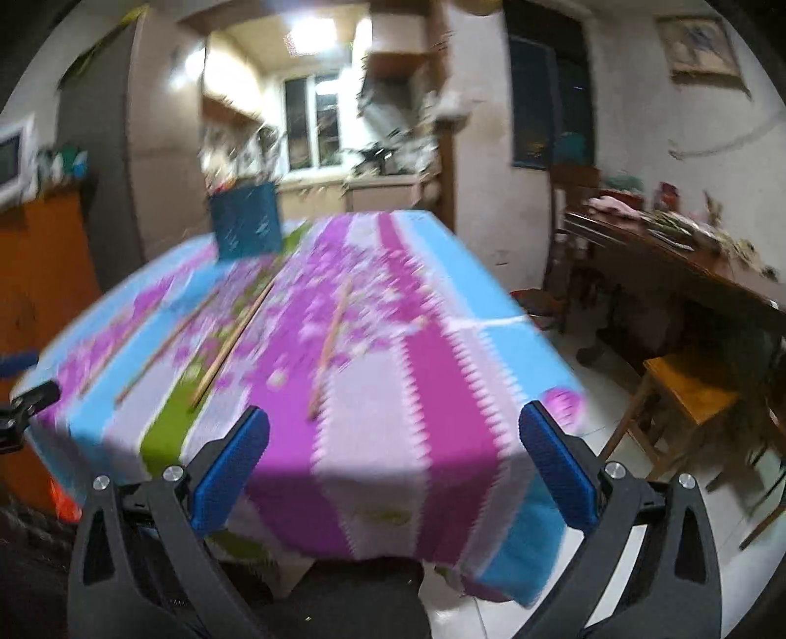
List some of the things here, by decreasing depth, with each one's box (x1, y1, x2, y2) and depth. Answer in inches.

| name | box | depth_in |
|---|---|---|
| wooden chair | [513, 164, 600, 332] | 64.2 |
| blue utensil holder | [209, 182, 283, 261] | 19.0 |
| wooden chopstick | [190, 260, 285, 410] | 10.1 |
| striped tablecloth | [22, 211, 583, 604] | 8.8 |
| wooden chopstick | [307, 277, 351, 421] | 7.8 |

